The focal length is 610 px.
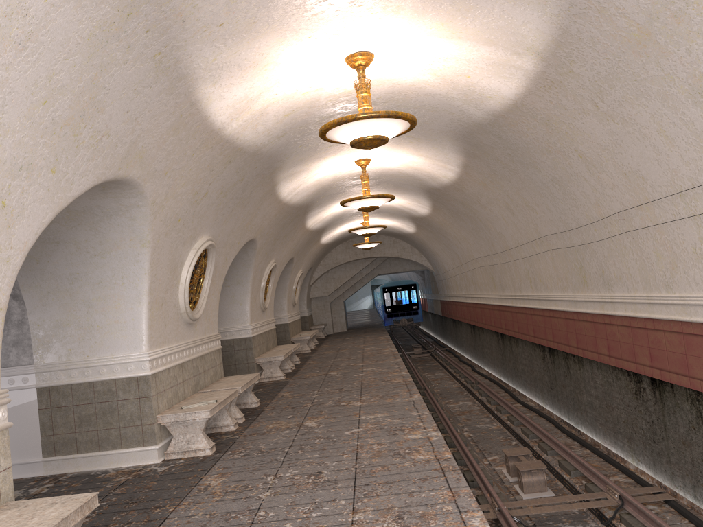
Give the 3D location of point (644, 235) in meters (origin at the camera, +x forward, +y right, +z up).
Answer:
(6.42, 3.09, 0.30)

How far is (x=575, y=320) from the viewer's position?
9.17 m

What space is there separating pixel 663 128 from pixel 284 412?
20.5ft

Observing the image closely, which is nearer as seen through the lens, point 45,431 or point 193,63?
point 193,63

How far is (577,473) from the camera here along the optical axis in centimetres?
775

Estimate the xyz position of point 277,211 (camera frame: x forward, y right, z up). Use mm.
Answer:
(11685, -1416, 995)

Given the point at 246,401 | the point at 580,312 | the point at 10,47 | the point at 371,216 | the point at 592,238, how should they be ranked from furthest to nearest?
1. the point at 371,216
2. the point at 246,401
3. the point at 580,312
4. the point at 592,238
5. the point at 10,47

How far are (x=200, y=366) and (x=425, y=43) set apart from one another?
17.9 ft

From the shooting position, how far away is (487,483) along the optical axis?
7213mm

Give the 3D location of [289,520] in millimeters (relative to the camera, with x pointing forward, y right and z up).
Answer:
(4490, -458, -1896)

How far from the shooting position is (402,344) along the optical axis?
30.4 m

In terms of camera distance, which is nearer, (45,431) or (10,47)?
(10,47)

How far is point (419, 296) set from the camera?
33.7m

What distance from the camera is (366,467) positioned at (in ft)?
18.5

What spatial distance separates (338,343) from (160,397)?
46.4 ft

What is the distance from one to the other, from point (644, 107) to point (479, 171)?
486 cm

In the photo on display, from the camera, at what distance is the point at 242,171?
8.13 m

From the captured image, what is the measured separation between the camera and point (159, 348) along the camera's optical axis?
716 cm

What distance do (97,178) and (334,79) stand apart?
295 centimetres

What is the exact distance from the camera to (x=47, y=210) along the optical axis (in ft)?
14.5

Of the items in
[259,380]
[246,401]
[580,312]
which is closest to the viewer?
[580,312]

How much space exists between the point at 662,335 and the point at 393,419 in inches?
127

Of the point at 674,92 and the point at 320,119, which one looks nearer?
the point at 674,92
